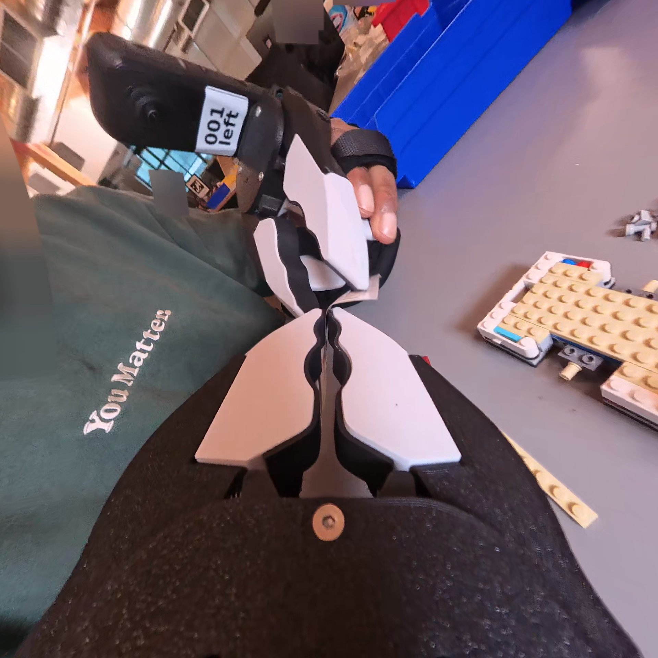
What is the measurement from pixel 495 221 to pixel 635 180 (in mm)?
81

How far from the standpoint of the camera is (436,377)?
0.087 meters

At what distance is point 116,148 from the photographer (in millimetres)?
4463

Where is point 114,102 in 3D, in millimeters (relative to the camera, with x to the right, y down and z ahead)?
(-106, -111, 136)

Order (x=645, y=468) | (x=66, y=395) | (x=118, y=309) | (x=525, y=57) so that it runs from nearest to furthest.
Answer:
(x=645, y=468) < (x=66, y=395) < (x=118, y=309) < (x=525, y=57)

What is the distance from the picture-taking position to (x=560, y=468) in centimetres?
13.2

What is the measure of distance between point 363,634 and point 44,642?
4.6 centimetres

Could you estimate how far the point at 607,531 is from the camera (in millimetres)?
113

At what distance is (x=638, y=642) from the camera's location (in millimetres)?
96

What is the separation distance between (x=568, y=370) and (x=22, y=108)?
5182mm

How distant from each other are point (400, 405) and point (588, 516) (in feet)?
0.372

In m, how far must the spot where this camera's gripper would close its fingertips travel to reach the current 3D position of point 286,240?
0.062

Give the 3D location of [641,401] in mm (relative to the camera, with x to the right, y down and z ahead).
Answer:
(126, 29, 112)

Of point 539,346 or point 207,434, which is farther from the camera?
point 539,346

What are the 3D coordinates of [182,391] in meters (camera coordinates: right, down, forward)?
(-0.136, 0.057, 0.255)

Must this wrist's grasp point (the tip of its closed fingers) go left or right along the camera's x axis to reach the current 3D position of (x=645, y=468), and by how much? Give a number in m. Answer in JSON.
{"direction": "right", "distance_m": 0.132}

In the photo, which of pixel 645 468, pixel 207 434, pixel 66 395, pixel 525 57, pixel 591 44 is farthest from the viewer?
pixel 525 57

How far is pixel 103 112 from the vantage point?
0.451 feet

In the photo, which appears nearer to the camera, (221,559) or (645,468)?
(221,559)

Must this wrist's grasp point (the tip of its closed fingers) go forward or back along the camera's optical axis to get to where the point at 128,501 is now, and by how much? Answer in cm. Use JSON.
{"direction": "back", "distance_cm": 8.8}

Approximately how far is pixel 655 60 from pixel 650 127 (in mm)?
83

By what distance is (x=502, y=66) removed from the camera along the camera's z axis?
325mm

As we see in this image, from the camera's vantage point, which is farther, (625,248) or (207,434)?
(625,248)

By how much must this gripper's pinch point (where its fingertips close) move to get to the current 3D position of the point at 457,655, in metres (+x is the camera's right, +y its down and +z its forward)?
(0.018, 0.052, -0.108)

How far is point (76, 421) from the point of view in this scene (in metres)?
0.197

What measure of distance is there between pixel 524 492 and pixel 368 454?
33mm

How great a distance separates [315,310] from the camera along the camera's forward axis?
12.2cm
